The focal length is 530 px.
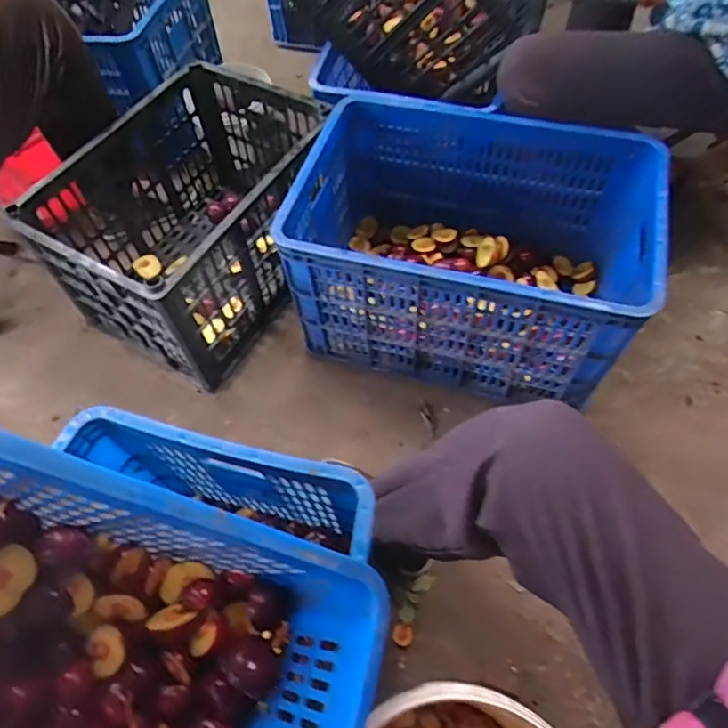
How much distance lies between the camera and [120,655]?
1.663 ft

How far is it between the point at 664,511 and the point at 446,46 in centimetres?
105.6

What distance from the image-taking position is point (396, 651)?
755 millimetres

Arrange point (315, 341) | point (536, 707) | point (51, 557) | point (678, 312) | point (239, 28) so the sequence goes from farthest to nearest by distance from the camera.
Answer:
point (239, 28) → point (678, 312) → point (315, 341) → point (536, 707) → point (51, 557)

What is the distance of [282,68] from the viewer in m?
1.67

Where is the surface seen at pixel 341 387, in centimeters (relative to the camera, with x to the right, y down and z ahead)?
(-4.2, 4.4, 98.7)

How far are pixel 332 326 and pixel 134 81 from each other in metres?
0.73

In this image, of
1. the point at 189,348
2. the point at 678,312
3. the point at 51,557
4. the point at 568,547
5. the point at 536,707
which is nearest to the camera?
the point at 568,547

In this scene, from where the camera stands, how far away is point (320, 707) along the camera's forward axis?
17.83 inches

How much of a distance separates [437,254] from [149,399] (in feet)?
1.97

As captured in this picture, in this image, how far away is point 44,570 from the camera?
1.607 feet

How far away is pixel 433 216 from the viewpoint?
1095mm

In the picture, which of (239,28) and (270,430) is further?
(239,28)

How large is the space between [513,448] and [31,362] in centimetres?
96.2

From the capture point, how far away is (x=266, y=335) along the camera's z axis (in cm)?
104.9

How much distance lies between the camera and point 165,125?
3.406 ft

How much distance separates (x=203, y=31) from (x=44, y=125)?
560 mm

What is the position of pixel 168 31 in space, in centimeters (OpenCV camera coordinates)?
(-43.1, -73.4, 116.7)

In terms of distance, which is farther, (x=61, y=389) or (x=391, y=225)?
(x=391, y=225)

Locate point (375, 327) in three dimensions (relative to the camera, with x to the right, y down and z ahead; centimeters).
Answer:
(1.9, -6.1, 89.9)

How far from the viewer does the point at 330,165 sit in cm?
93.5

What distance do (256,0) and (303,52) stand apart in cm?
21.9

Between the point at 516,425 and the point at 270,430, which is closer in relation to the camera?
the point at 516,425
